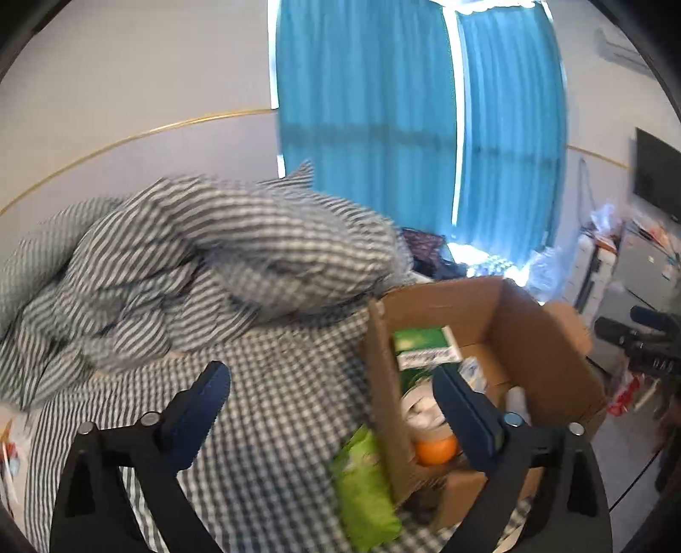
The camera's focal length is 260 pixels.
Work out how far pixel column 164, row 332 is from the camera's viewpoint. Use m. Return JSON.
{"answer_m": 0.470}
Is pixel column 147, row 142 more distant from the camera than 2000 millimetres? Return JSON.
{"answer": false}
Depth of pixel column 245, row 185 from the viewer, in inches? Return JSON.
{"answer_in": 15.0}
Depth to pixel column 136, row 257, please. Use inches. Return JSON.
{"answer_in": 14.9}
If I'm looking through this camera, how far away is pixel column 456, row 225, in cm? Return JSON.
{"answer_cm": 220.2}
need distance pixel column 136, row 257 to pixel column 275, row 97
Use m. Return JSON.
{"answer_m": 1.165}
